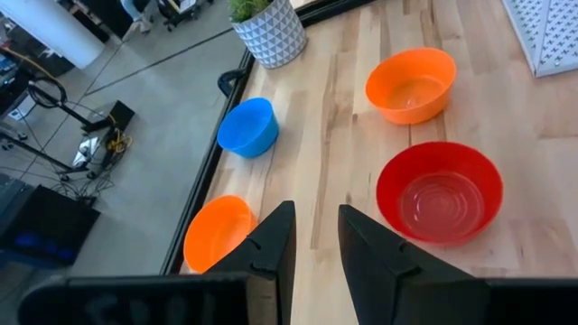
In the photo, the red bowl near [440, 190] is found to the right of the gripper.
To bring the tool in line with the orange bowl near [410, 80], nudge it right.
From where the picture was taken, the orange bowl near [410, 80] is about 45.5 cm away.
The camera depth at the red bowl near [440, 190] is 34.0 cm.
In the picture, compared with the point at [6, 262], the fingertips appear higher.
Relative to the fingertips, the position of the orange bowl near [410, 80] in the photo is higher.
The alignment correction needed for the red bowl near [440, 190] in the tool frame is 16.2 cm right and 8.8 cm down.
